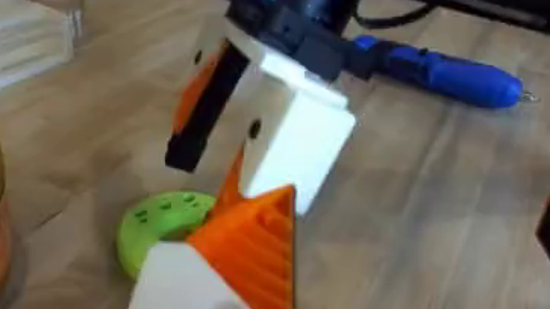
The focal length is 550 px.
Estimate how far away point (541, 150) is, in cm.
57.8
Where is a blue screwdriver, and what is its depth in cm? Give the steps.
Position in the image: (471, 82)
Endpoints: (377, 59), (537, 99)
Span in the image = √((537 − 377)² + (99 − 59)²) = 165 px
Real span ≈ 20.3 cm
Depth = focal length × real span / span in the image = 550 × 20.3 / 165 = 67.7 cm
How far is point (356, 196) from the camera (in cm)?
47.9
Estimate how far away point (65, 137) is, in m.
0.510
